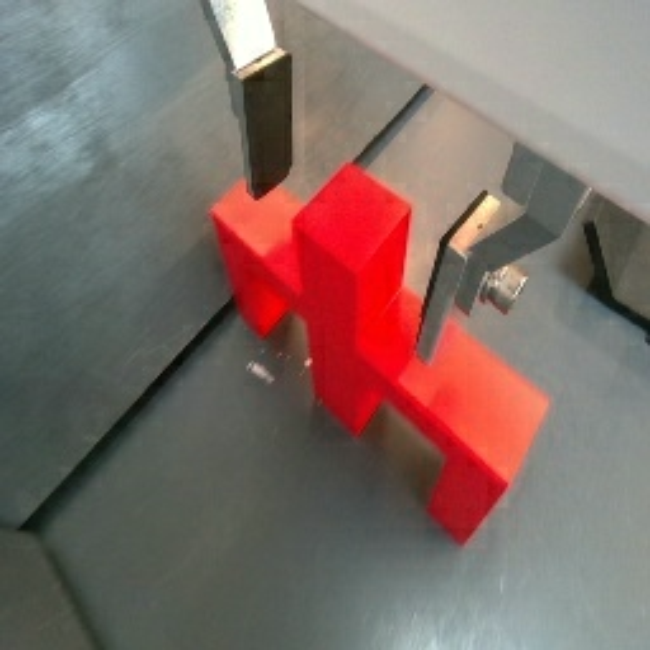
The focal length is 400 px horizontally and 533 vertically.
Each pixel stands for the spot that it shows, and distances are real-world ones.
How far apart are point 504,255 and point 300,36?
224 millimetres

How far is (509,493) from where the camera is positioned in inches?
7.53

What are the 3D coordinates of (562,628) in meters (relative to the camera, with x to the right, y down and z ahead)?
(0.103, 0.095, 0.166)

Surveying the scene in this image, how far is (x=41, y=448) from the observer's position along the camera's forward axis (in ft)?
0.644

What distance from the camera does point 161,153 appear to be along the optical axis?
226 millimetres

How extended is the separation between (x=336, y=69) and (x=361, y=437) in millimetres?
198

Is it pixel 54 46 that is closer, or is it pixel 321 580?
pixel 321 580

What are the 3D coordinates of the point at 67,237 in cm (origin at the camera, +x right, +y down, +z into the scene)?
(-12.9, -3.5, 20.3)

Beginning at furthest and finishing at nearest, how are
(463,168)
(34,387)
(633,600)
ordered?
(463,168)
(34,387)
(633,600)

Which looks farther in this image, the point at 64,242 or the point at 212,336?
the point at 212,336

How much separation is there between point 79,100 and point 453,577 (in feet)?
0.841

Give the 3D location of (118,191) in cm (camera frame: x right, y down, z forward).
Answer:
(-10.9, -5.6, 21.5)

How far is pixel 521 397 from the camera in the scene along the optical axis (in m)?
0.140

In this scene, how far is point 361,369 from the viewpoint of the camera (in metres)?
0.162

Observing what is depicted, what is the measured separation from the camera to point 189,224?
0.233 metres

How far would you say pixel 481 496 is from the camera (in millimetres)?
145

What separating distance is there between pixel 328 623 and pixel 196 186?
0.188 metres

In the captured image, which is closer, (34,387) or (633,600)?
(633,600)

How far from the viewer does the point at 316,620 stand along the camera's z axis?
0.174 m

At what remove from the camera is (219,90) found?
24.3 cm

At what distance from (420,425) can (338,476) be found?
0.065m

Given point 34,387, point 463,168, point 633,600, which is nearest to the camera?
point 633,600

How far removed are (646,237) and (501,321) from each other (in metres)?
0.105
